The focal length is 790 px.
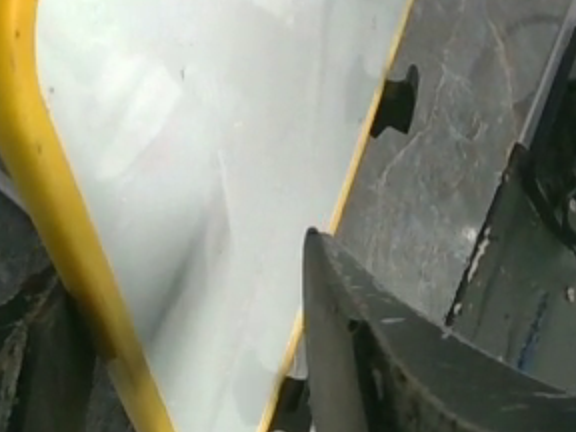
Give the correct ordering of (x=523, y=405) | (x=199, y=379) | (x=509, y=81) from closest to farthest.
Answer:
(x=523, y=405) < (x=199, y=379) < (x=509, y=81)

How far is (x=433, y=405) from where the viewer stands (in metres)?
0.075

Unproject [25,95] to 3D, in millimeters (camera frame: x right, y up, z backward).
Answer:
(-30, 14, -87)

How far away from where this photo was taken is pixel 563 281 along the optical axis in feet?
1.601

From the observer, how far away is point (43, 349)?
100mm

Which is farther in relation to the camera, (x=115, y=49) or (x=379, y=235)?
(x=379, y=235)

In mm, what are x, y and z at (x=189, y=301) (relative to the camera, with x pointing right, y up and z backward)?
(-20, -17, -158)

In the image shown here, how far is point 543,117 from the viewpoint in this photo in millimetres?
523

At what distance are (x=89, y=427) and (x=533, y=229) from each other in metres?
0.320

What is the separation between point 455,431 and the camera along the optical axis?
0.069m

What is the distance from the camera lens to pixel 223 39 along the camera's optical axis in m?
0.144

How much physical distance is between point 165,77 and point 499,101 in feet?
1.297

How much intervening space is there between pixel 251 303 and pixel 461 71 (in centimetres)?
29.4

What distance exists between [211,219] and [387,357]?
0.076m

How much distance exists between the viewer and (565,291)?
0.487 meters

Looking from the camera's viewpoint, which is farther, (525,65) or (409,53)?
(525,65)

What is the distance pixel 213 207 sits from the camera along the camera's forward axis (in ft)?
0.525

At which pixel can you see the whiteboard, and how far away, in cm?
(241, 51), 15.5 cm
